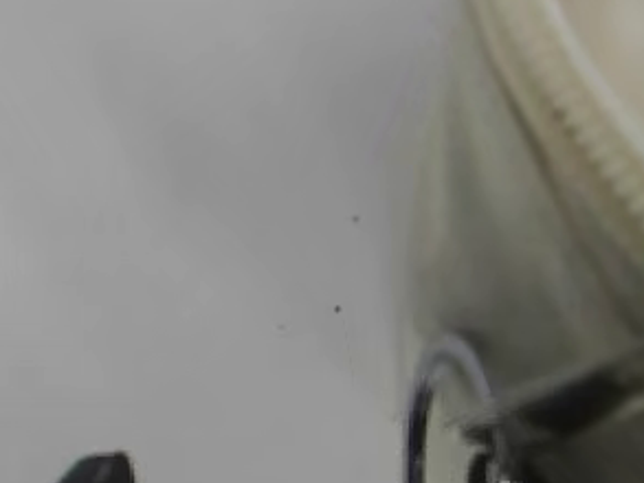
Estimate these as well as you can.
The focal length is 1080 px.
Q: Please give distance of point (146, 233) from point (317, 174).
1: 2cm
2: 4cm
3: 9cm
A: 2
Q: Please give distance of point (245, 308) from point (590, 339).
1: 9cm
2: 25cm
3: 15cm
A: 3
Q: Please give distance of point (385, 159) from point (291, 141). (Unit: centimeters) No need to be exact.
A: 2cm
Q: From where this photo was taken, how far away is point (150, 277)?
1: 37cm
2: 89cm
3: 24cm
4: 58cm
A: 3
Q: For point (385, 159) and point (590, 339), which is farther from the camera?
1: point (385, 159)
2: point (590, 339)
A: 1
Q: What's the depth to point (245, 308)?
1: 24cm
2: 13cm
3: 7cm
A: 1
